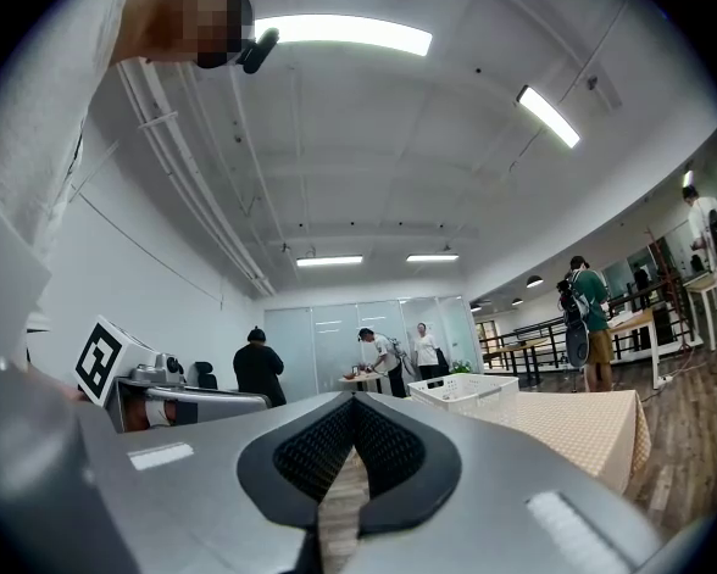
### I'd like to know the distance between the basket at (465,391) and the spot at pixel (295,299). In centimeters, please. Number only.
397

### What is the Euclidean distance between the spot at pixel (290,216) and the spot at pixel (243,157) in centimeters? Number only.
136

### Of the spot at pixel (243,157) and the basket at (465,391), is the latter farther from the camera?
no

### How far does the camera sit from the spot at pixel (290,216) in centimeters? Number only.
327

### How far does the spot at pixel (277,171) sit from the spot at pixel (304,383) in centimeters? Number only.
390

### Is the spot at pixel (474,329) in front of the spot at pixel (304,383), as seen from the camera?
no

